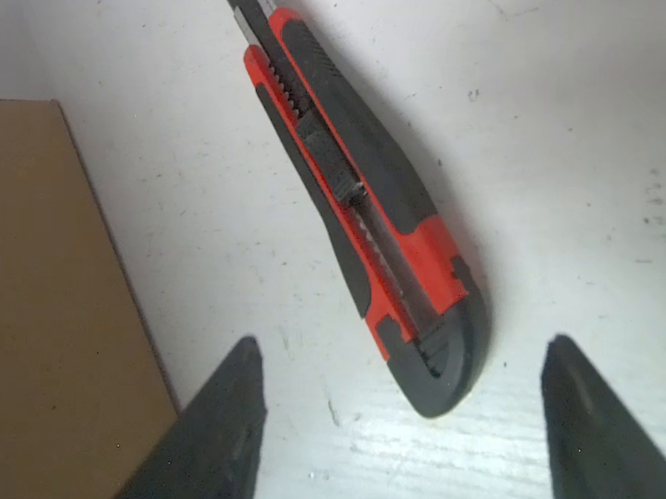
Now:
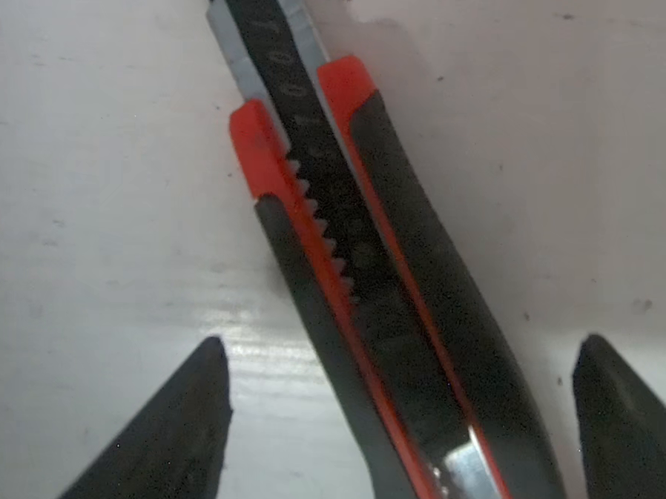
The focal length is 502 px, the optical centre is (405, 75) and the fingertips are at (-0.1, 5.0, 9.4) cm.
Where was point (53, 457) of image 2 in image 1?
[215, 273]
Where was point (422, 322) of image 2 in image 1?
[326, 123]
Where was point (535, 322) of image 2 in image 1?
[414, 126]
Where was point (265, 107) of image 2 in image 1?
[257, 47]
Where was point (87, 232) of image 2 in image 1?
[216, 144]
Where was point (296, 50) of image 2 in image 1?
[265, 15]
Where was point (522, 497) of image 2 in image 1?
[395, 216]
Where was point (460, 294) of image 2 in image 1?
[348, 106]
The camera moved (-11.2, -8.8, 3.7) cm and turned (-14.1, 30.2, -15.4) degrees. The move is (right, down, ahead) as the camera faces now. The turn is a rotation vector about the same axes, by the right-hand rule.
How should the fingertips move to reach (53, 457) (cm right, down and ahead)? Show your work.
In image 1: (215, 273)
Lens distortion: small
Corrected for the turn = (215, 273) rotated by (14.1, -30.2, 15.4) degrees = (-237, 75)
Disparity in y = 75 - 457 = -382 px
Pixels from centre = 75 - 75 = 0 px
Depth = (focal length × move down - pixels from centre × move ahead) / disparity = (502 × (-8.8) - 0 × 3.7) / (-382) = (-4417.6 - 0) / (-382) = -4417.6 / (-382) = 11.6 cm
Right of the camera ≈ -8.2 cm
Down from the camera ≈ 8.3 cm
Offset = (right, down, depth) - fingertips = (-8.2, 8.3, 11.6) - (-0.1, 5.0, 9.4) = (-8.1, 3.3, 2.2) cm
Is that point where the fingertips would close? no
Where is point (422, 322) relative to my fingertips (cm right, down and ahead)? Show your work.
In image 1: (326, 123)
Lens distortion: small
Corrected for the turn = (326, 123) rotated by (14.1, -30.2, 15.4) degrees = (0, -80)
Disparity in x = 0 - 422 = -422 px
Pixels from centre = 0 - 405 = -405 px
Depth = (focal length × move right - pixels from centre × move ahead) / disparity = (502 × (-11.2) - (-405) × 3.7) / (-422) = (-5622.4 - (-1498.5)) / (-422) = -4123.9 / (-422) = 9.8 cm
Right of the camera ≈ 0.3 cm
Down from the camera ≈ 4.5 cm
Offset = (right, down, depth) - fingertips = (0.3, 4.5, 9.8) - (-0.1, 5.0, 9.4) = (0.4, -0.5, 0.4) cm
Is that point where the fingertips would close? maybe
